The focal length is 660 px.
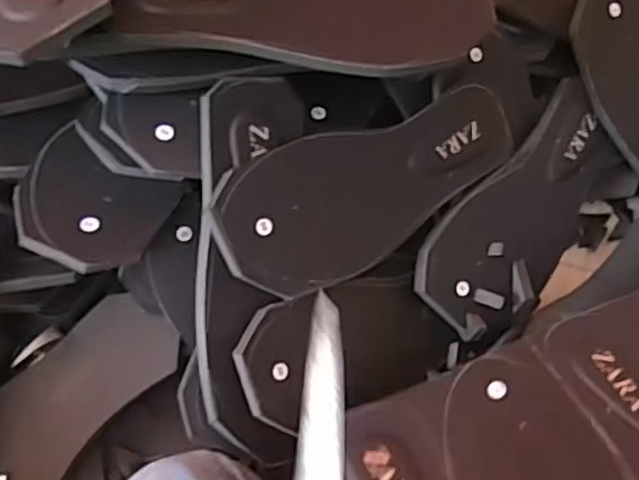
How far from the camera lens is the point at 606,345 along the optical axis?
1.504ft

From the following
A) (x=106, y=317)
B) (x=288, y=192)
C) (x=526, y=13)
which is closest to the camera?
(x=288, y=192)

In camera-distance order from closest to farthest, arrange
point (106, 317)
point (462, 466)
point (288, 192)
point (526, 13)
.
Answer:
point (462, 466), point (288, 192), point (106, 317), point (526, 13)

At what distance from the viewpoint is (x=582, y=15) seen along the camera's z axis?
1.827 ft

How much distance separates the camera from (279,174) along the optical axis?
17.22 inches

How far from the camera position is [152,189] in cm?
46.9

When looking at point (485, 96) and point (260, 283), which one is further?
point (485, 96)

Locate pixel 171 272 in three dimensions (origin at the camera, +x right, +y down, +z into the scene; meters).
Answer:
(-0.108, 0.024, 0.484)

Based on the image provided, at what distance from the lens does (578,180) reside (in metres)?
0.564

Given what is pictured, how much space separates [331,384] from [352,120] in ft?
0.984

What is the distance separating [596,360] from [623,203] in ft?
0.760

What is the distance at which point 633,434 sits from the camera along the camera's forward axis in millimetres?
411

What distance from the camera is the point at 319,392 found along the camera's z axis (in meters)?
0.258

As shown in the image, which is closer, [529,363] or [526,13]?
[529,363]

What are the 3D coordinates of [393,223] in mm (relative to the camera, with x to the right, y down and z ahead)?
(54, -12, 485)

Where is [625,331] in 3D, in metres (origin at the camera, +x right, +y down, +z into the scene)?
(0.216, 0.065, 0.468)

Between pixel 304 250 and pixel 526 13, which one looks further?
pixel 526 13

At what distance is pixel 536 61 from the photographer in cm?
56.5

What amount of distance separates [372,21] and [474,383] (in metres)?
0.255

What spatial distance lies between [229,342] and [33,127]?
0.233 m

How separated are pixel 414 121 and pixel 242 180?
0.476 feet

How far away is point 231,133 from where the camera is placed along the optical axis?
16.92 inches

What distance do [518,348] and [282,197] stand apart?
192 millimetres
